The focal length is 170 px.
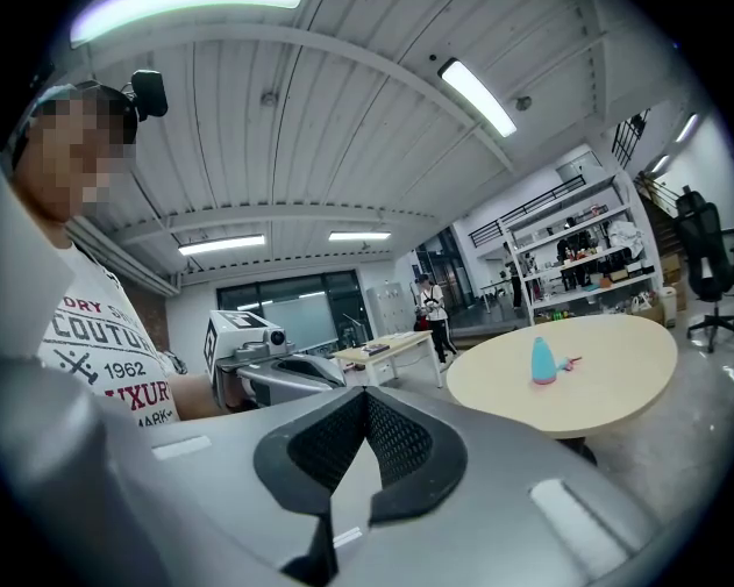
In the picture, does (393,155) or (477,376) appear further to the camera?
(393,155)

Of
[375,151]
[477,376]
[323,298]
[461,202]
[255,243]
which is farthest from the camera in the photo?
[323,298]

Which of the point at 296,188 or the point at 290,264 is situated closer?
the point at 296,188

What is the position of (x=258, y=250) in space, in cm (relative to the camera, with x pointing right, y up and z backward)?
(-203.4, 81.9, -295.5)

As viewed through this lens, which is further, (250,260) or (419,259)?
(419,259)

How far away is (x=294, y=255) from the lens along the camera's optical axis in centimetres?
362.3

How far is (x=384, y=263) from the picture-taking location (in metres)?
5.053

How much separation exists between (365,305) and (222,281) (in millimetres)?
3443

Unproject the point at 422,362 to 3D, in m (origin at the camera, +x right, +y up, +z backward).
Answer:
(1.054, -1.292, -3.097)

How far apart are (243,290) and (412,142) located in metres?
4.100

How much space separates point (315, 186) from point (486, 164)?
2594 millimetres

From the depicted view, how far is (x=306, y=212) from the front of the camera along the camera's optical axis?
2210 mm

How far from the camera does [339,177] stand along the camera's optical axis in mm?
1928

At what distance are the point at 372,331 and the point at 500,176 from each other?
4.392 metres

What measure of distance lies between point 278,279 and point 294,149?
10.095ft

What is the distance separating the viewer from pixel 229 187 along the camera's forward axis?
1.467 m

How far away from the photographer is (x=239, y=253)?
9.154 feet

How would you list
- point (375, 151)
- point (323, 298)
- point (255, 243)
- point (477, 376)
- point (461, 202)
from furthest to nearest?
point (323, 298) → point (461, 202) → point (255, 243) → point (375, 151) → point (477, 376)

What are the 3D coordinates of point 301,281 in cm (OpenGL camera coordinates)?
(-160.0, 28.9, -415.2)

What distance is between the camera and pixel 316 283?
4.326 meters

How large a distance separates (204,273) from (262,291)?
1.310 m

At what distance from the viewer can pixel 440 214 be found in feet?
11.436

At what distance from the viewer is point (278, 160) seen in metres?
1.433
